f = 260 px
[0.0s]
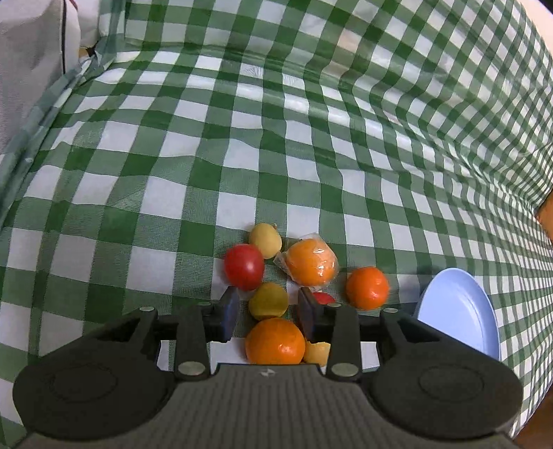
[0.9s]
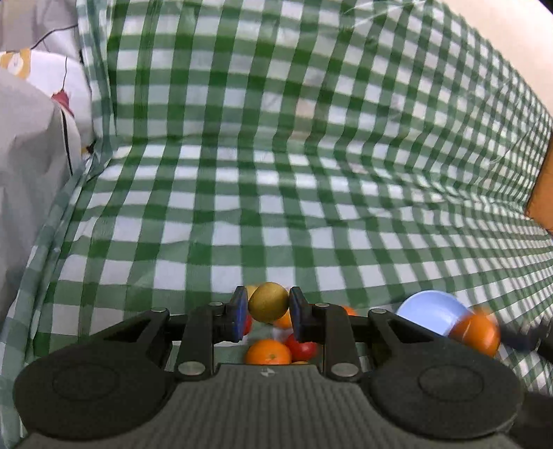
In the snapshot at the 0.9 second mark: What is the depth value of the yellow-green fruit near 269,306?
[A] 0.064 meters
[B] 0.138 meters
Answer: B
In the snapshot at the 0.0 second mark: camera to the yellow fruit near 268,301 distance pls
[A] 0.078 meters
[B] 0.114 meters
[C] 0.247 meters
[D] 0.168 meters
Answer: D
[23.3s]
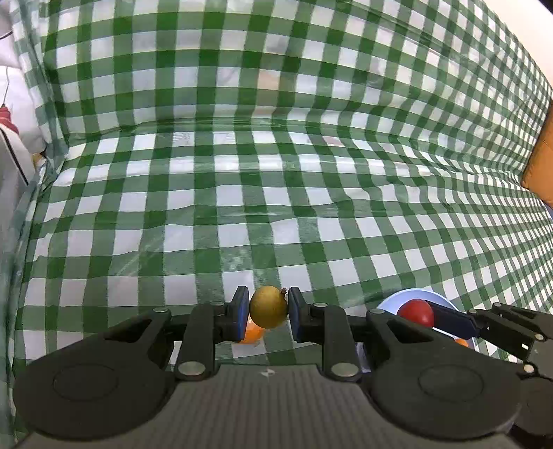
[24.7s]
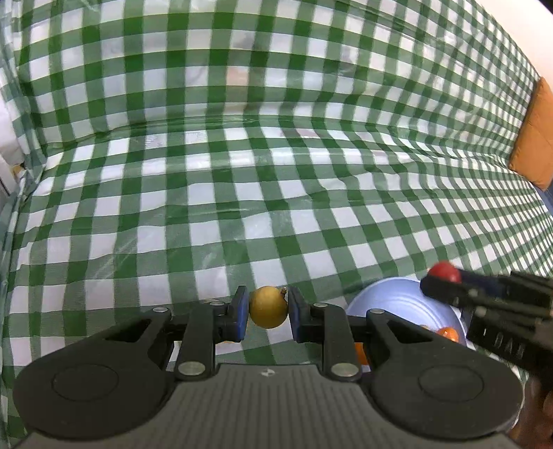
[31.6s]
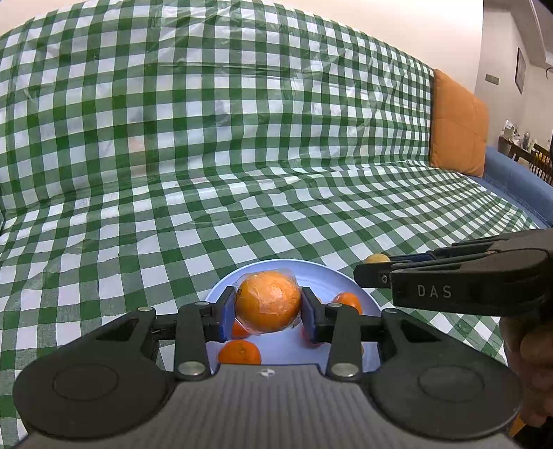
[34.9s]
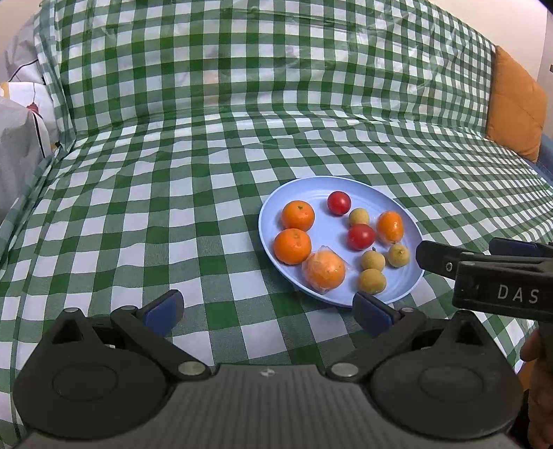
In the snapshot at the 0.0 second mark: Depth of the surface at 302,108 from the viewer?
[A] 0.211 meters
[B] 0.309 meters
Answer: B
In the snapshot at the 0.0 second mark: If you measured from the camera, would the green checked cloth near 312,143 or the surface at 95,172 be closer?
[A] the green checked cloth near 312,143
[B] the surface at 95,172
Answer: B
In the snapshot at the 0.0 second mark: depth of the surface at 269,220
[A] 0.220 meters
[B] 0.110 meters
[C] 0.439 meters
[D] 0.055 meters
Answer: A
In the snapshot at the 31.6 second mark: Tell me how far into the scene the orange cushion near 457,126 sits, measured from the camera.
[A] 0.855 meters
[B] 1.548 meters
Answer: A
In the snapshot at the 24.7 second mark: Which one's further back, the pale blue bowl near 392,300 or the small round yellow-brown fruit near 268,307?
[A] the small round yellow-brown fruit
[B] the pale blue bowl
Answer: B
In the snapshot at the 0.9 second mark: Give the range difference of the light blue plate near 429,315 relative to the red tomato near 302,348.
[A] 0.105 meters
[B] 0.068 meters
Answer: B
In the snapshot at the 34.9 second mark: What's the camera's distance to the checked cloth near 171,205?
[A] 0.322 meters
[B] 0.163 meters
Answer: A
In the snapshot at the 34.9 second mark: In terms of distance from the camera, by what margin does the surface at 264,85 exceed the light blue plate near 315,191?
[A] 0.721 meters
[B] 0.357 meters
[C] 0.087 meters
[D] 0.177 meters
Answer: D
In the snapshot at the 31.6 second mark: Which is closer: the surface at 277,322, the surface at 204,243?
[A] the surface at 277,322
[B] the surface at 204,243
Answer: A
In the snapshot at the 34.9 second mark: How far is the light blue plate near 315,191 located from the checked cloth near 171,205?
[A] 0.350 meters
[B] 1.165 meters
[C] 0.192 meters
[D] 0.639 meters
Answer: C
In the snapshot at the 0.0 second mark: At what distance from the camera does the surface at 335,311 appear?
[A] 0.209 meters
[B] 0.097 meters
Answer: B
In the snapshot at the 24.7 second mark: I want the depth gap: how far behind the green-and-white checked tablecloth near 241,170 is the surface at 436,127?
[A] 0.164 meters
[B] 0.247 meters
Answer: A
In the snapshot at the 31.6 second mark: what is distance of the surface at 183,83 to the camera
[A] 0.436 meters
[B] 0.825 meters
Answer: A
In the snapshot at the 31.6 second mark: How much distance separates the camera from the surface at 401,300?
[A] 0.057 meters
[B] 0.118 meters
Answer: B
